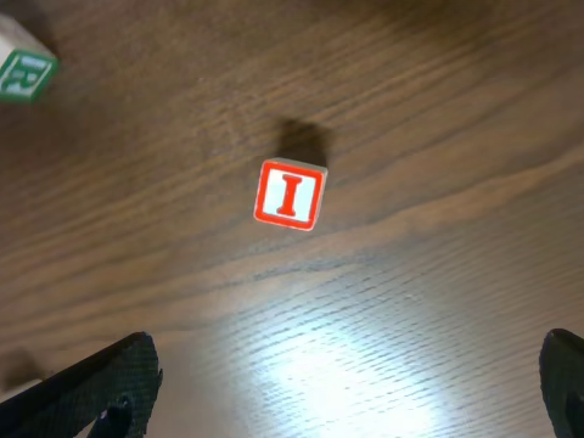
### How far must I push the gripper forward so the fingertips line up with the block located at (x=290, y=194)?
10.6 cm.

### In the wrist view, how should the gripper be shifted to sit in line with the block located at (x=290, y=194)?
2.5 cm left and 0.2 cm up, roughly.

